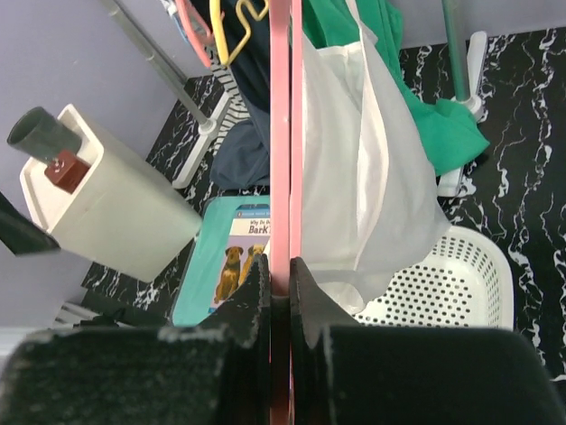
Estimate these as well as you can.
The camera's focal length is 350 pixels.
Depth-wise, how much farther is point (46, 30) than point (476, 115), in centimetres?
18.3 centimetres
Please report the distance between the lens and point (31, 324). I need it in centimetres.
83.2 centimetres
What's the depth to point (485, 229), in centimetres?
54.6 centimetres
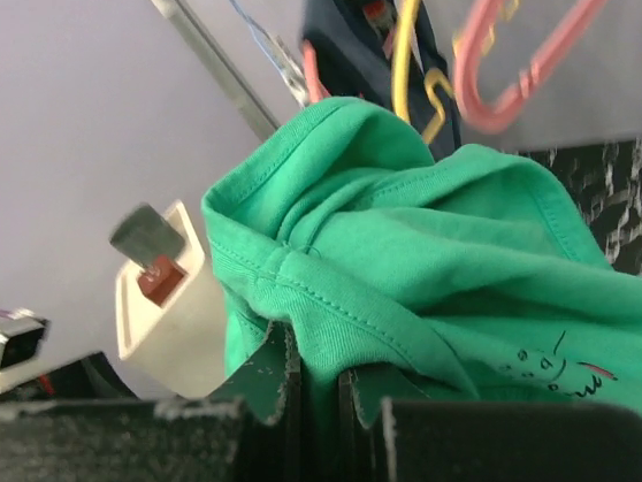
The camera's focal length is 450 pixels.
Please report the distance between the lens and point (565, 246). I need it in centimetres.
15.8 centimetres
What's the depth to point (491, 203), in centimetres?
16.2 centimetres
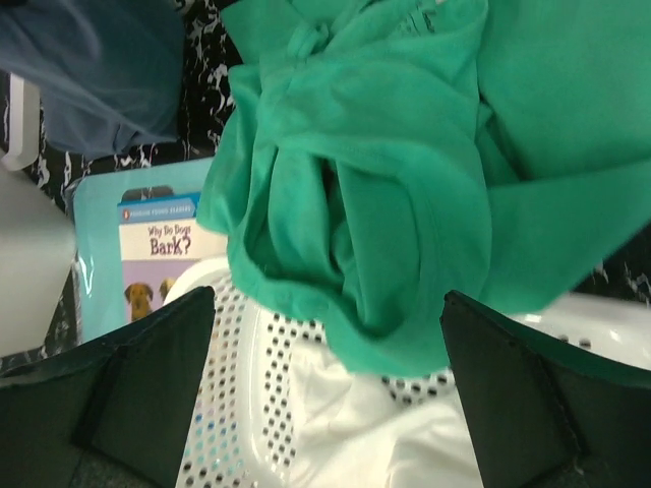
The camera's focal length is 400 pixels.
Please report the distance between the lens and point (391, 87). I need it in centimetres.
23.2 centimetres
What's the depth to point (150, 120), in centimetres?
31.5 centimetres
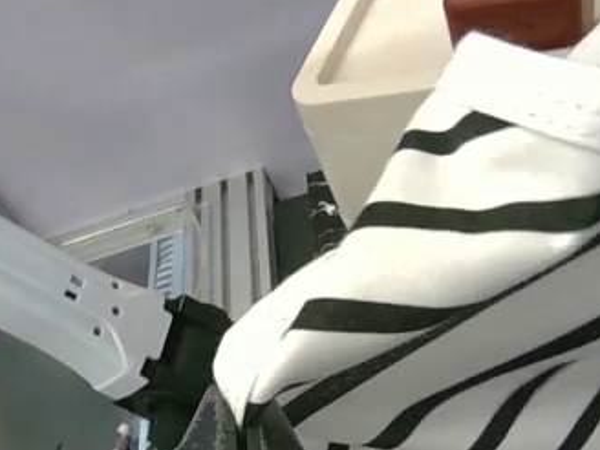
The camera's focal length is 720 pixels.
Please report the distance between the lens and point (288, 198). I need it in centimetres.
75.4 centimetres
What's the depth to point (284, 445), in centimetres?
10.6 centimetres
